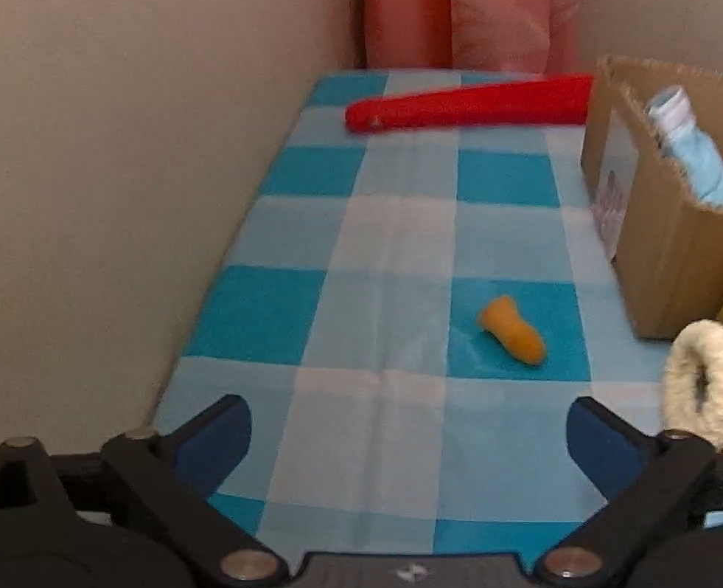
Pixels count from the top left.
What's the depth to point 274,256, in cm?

approx. 26.3 centimetres

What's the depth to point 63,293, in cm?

approx. 14.8 centimetres

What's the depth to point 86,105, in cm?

approx. 14.9 centimetres

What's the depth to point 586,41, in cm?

approx. 95.2 centimetres

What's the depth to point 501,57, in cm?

approx. 45.3 centimetres

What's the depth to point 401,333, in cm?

approx. 22.1 centimetres

